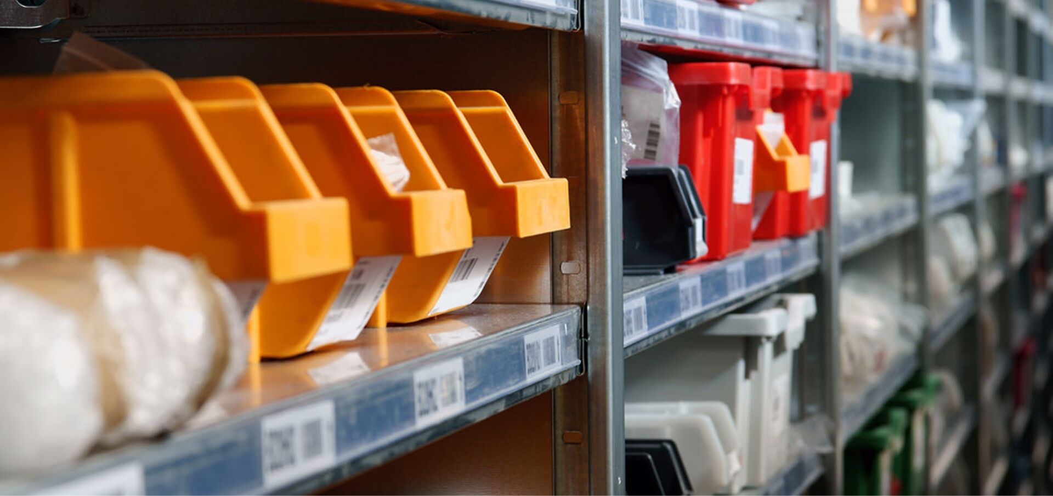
As seen in the photo, which lies farther from the camera: the white plastic container @ (x=733, y=375) or the orange plastic bin @ (x=270, y=182)? Answer in a sentence.
Depth comparison of the white plastic container @ (x=733, y=375) and the orange plastic bin @ (x=270, y=182): the farther is the white plastic container.
What's the depth to the red plastic container @ (x=719, y=147), in m? Answer in a sentence.
The distance from the camera to the red plastic container @ (x=719, y=147) is 1.75 meters.
